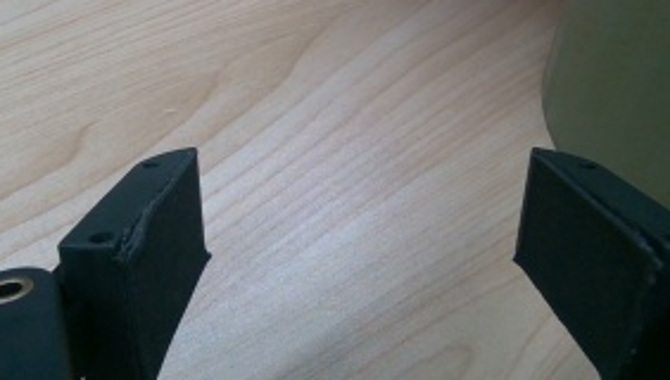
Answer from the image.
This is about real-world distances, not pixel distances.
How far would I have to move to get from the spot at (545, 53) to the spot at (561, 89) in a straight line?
4.4 cm
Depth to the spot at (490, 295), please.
13.9 cm
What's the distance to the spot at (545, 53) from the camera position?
20.4 cm
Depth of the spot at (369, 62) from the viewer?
19.9 cm
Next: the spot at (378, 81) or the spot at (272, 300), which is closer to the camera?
The spot at (272, 300)
